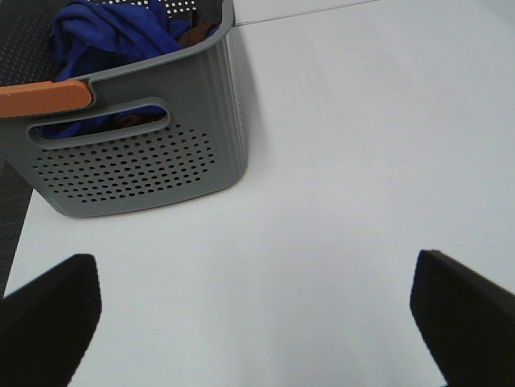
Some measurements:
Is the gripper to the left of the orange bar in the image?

no

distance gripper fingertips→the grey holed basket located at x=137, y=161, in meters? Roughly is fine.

~0.29 meters

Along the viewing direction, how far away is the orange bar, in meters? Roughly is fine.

~0.31 meters

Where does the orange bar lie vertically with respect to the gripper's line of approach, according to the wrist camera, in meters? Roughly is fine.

0.02 meters up

